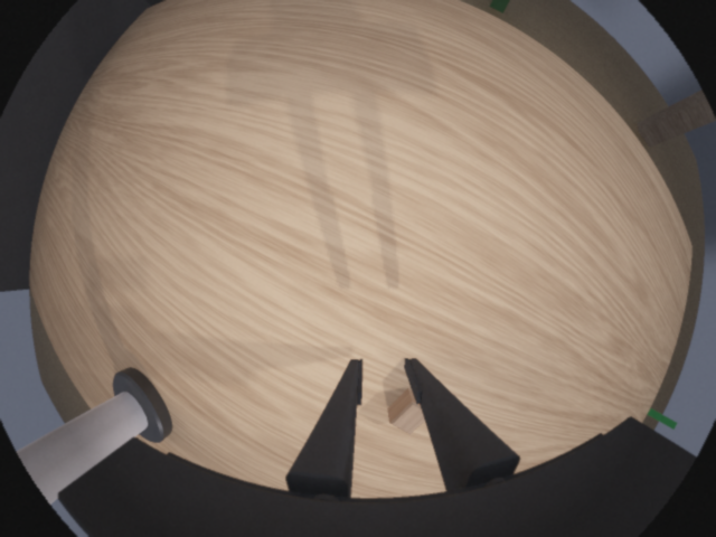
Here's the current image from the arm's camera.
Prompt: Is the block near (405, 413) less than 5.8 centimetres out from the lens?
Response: no

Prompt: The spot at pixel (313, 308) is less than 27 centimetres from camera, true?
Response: yes

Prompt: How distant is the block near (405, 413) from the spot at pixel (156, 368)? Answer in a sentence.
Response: The vector from the spot at pixel (156, 368) to the block near (405, 413) has a length of 23.0 centimetres.

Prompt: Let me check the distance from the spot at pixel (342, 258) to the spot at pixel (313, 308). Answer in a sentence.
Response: Measured point to point, the spot at pixel (342, 258) and the spot at pixel (313, 308) are 3.8 centimetres apart.

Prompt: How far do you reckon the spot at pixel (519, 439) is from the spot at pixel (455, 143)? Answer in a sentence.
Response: Going straight from the spot at pixel (519, 439) to the spot at pixel (455, 143) covers 26.7 centimetres.

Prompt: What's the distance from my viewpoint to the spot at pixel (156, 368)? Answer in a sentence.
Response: The scene depth at the spot at pixel (156, 368) is 16.3 centimetres.

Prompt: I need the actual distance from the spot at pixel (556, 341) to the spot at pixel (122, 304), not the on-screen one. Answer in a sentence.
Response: The vector from the spot at pixel (556, 341) to the spot at pixel (122, 304) has a length of 41.4 centimetres.

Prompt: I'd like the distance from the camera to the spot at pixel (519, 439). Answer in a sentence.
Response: From the viewpoint of this photo, the spot at pixel (519, 439) is 15.3 centimetres away.

